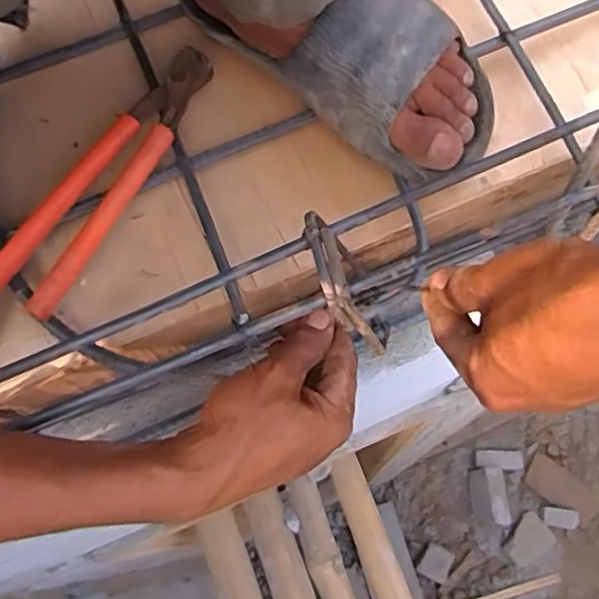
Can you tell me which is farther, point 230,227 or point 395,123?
point 230,227

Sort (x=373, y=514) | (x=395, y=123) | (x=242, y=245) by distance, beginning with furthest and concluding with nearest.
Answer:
(x=373, y=514), (x=242, y=245), (x=395, y=123)

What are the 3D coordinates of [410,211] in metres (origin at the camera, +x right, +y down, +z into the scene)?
(0.076, -0.060, 0.439)

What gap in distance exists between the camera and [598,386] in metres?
0.241

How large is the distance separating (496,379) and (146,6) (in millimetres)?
439

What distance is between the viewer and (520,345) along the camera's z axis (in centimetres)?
24.6

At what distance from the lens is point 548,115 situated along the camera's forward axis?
0.471 m

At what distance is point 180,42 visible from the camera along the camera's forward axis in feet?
1.641

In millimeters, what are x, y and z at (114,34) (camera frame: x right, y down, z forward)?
(-150, -214, 515)

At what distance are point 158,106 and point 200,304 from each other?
150 millimetres

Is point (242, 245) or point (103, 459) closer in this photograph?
point (103, 459)

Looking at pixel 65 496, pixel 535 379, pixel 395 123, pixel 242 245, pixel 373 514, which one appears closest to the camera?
pixel 535 379

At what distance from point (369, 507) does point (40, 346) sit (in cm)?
70.5

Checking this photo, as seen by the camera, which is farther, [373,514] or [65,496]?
[373,514]

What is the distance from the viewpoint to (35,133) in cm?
50.2

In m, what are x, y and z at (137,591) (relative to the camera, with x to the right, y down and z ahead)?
(-0.359, 0.645, 1.447)

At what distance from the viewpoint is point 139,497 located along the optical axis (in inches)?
11.89

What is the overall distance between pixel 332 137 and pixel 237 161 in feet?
0.245

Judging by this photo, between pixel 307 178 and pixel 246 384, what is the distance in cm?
19.2

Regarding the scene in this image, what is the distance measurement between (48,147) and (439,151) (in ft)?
0.974

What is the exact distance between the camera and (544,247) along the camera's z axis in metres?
0.246

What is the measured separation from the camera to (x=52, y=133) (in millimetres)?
502

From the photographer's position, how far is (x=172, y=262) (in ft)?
1.539
